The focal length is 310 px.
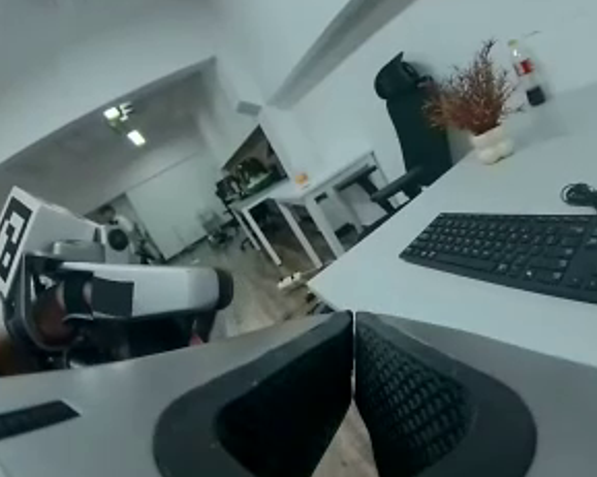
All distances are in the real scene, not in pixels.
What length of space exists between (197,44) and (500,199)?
2.855m

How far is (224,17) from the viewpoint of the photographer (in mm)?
2279

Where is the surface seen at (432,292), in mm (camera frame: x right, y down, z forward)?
(182, 80, 415)

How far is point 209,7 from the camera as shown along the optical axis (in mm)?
2400

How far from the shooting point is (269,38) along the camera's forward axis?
6.160 ft

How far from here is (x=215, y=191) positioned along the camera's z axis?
5.577 m

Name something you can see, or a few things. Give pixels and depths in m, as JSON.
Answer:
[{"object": "keyboard", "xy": [573, 257], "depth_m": 0.270}]

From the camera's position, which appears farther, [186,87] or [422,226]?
[186,87]

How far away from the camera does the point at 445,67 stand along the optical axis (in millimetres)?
1076

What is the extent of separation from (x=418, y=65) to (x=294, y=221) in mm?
1660

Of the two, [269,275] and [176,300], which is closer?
[176,300]

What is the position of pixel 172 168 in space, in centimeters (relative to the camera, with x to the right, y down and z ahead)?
(-222.3, -115.1, 533.5)

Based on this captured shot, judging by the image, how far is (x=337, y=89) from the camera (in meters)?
1.864

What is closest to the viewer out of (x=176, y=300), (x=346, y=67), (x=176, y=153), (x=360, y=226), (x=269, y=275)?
(x=176, y=300)

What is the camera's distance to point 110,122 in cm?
455.8

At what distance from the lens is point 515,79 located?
2.760 ft

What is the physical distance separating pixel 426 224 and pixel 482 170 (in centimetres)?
22.6

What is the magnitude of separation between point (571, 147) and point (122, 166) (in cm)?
592.5
